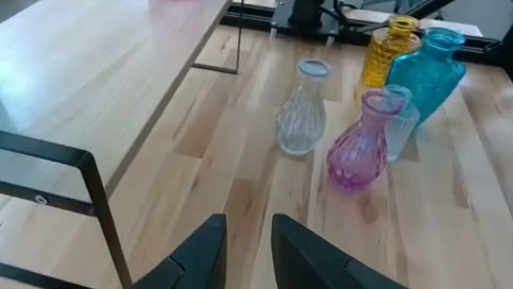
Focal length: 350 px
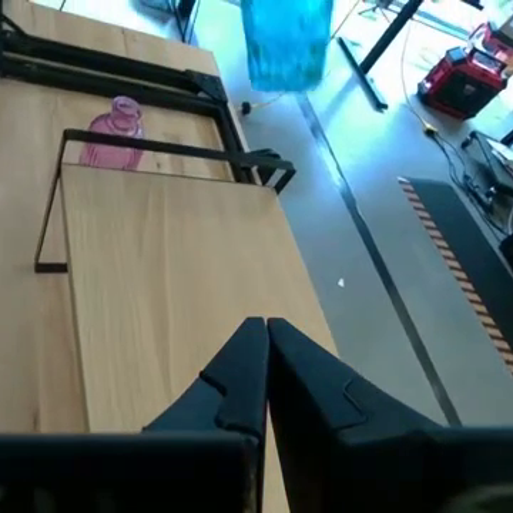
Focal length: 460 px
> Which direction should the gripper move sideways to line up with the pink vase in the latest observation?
left
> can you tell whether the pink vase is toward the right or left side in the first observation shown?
right
